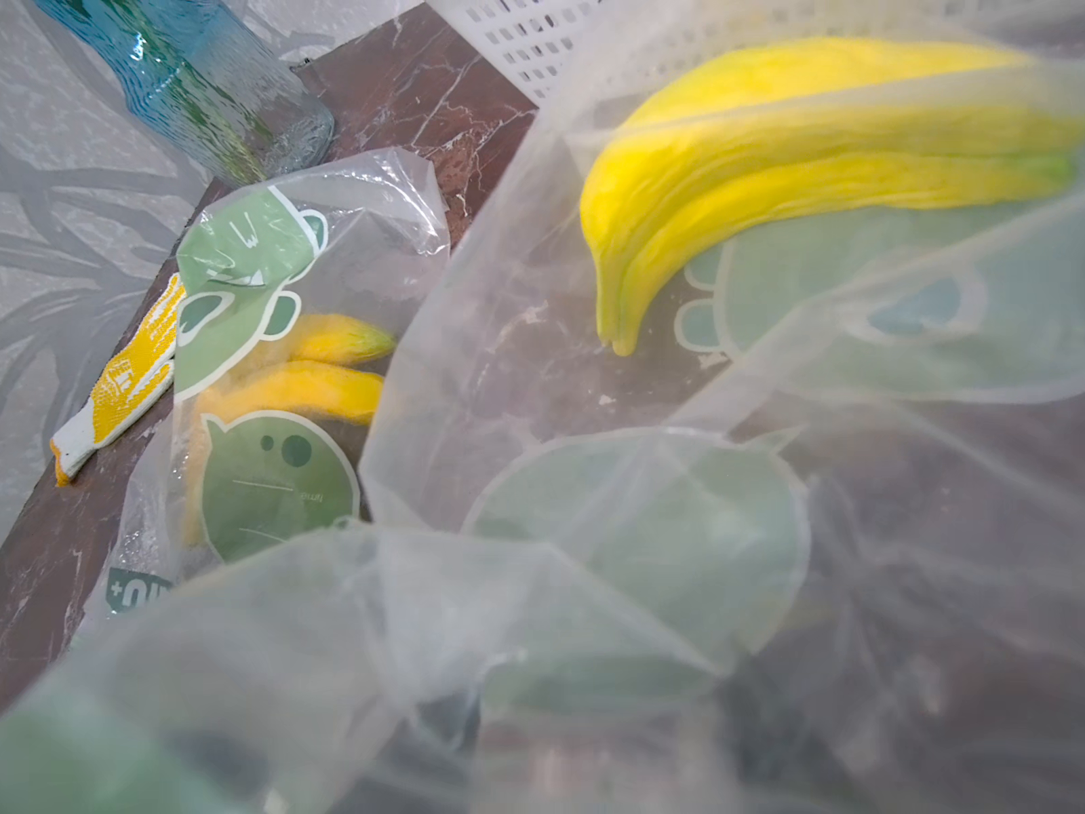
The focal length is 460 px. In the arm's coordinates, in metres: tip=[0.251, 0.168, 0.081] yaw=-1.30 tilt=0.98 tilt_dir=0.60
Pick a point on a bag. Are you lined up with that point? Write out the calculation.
Bag: at (1010, 544)
Going straight down, the gripper lands at: (699, 661)
Error right in the picture ≈ 0.093 m
Error up in the picture ≈ 0.029 m
Picture right, in the arm's axes = (cos(yaw), sin(yaw)) = (cos(-1.30), sin(-1.30)) = (0.267, -0.964)
Picture up, in the arm's axes = (-sin(yaw), cos(yaw)) = (0.964, 0.267)
Move = error right × picture right + error up × picture up = 0.093 × (0.267, -0.964) + 0.029 × (0.964, 0.267) = (0.053, -0.082) m
New position = tip + move = (0.251, 0.168) + (0.053, -0.082) = (0.304, 0.086) m
Distance to move = √(0.053² + (-0.082)²) = 0.098 m
Lined up (within 0.02 m)? 0.098 ≥ 0.02, so no
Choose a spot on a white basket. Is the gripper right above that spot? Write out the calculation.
White basket: at (522, 32)
Going straight down, the gripper lands at: (699, 661)
Error right in the picture ≈ -0.052 m
Error up in the picture ≈ 0.274 m
Picture right, in the arm's axes = (cos(yaw), sin(yaw)) = (cos(-1.30), sin(-1.30)) = (0.267, -0.964)
Picture up, in the arm's axes = (-sin(yaw), cos(yaw)) = (0.964, 0.267)
Move = error right × picture right + error up × picture up = -0.052 × (0.267, -0.964) + 0.274 × (0.964, 0.267) = (0.250, 0.123) m
New position = tip + move = (0.251, 0.168) + (0.250, 0.123) = (0.501, 0.291) m
Distance to move = √(0.250² + 0.123²) = 0.279 m
Lined up (within 0.02 m)? 0.279 ≥ 0.02, so no
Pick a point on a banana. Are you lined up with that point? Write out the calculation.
Banana: at (680, 150)
Going straight down, the gripper lands at: (699, 661)
Error right in the picture ≈ 0.024 m (measured parallel to the ground, though from here the point appears left of the landing spot)
Error up in the picture ≈ 0.149 m
Picture right, in the arm's axes = (cos(yaw), sin(yaw)) = (cos(-1.30), sin(-1.30)) = (0.267, -0.964)
Picture up, in the arm's axes = (-sin(yaw), cos(yaw)) = (0.964, 0.267)
Move = error right × picture right + error up × picture up = 0.024 × (0.267, -0.964) + 0.149 × (0.964, 0.267) = (0.150, 0.017) m
New position = tip + move = (0.251, 0.168) + (0.150, 0.017) = (0.401, 0.185) m
Distance to move = √(0.150² + 0.017²) = 0.151 m
Lined up (within 0.02 m)? 0.151 ≥ 0.02, so no
